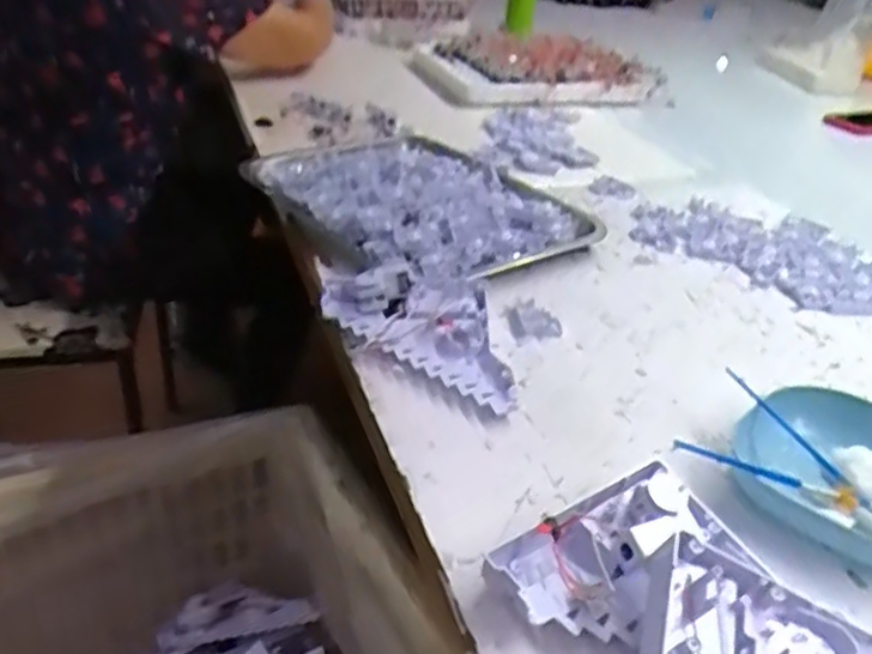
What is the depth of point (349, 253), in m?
0.847
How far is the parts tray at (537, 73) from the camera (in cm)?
137.5
